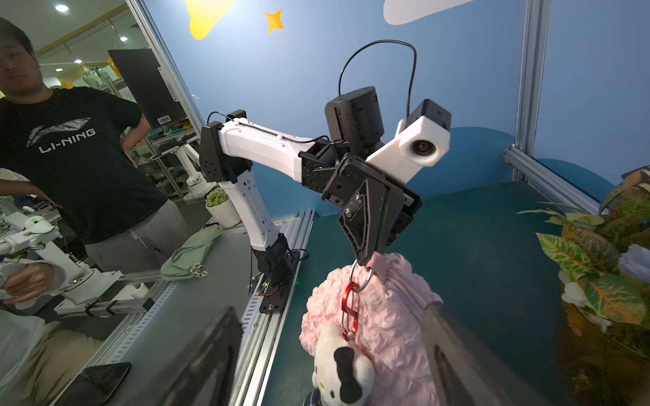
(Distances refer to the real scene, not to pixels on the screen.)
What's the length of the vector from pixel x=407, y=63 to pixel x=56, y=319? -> 1.452 metres
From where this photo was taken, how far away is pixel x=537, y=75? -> 0.597 metres
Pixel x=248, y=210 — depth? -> 0.553 metres
